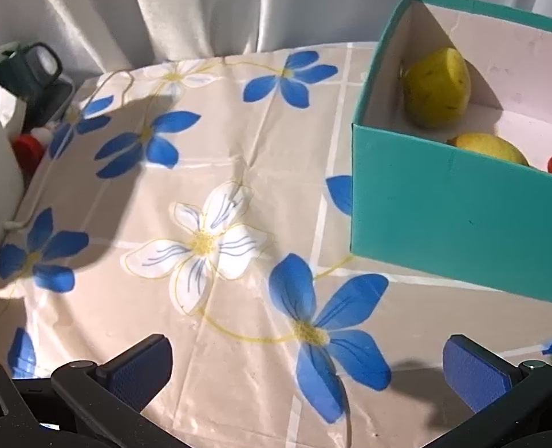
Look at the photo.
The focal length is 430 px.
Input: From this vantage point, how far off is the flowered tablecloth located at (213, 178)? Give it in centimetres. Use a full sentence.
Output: Measured from the camera, the flowered tablecloth located at (213, 178) is 34 centimetres away.
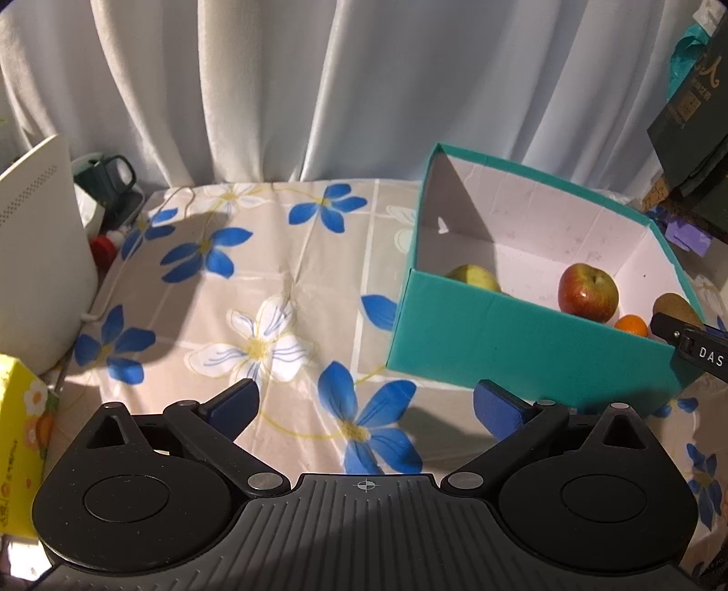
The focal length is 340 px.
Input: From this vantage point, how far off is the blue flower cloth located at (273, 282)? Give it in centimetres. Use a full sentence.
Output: Measured from the camera, the blue flower cloth located at (273, 282) is 31 centimetres away.
